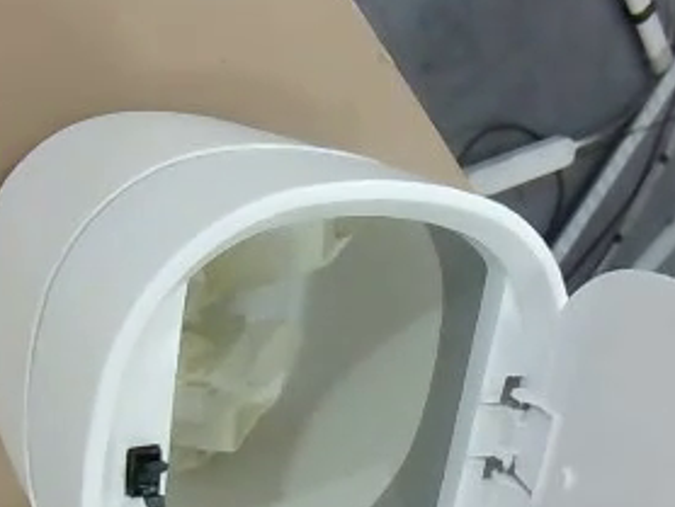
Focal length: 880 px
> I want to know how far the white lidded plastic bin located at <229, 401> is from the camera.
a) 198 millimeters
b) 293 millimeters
b) 293 millimeters
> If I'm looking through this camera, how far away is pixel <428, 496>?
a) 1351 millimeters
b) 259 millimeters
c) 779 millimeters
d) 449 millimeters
b) 259 millimeters
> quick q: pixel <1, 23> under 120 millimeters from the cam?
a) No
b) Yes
a) No
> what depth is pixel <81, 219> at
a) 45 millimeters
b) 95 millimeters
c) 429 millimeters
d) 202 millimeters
d) 202 millimeters
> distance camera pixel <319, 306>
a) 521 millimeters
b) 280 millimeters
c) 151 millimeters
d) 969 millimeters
b) 280 millimeters
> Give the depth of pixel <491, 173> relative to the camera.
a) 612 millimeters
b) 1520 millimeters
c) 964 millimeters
b) 1520 millimeters
